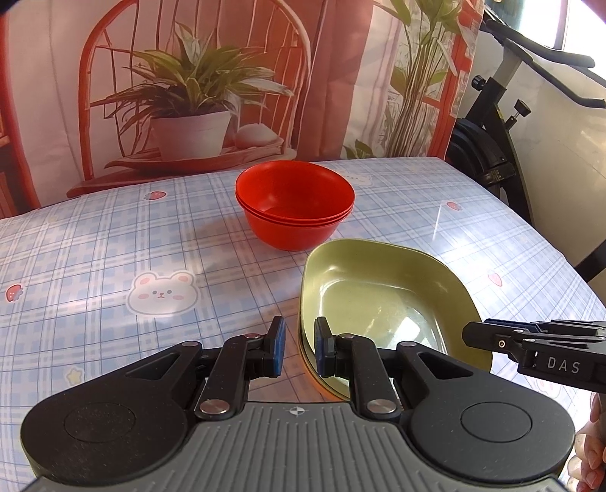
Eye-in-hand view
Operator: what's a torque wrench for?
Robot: It tightens a fastener to a set torque so it isn't left too loose or overtightened.
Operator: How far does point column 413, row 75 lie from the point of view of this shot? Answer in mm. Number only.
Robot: 531
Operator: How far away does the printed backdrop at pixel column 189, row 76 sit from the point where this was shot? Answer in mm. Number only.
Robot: 368
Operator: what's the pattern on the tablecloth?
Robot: Plaid with small cartoon prints
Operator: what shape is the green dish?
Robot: Square with rounded corners
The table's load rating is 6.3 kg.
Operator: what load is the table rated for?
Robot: The table is rated for 6.3 kg.
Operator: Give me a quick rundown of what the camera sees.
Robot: A black gripper is over a table with a cloth on it, facing some red and green dishware. A printed backdrop showing a potted plant on a chair stands behind the table. Another black device is reaching in from the right, with an exercise bike behind it.
